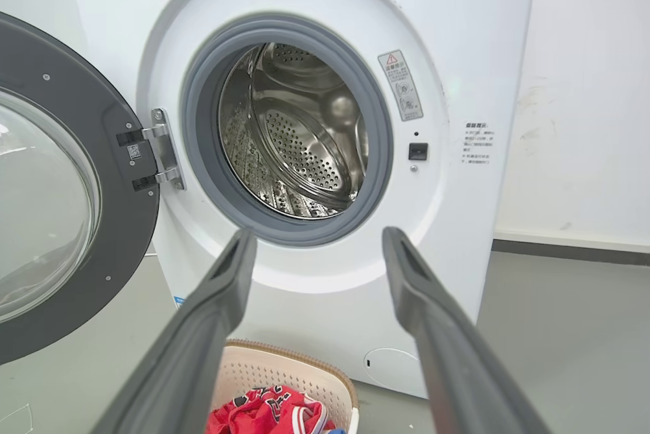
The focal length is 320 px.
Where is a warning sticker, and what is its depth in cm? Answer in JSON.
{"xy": [392, 60], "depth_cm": 36.8}
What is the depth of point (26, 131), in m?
0.391
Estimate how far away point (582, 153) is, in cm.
81.8
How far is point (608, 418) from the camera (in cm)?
53.6
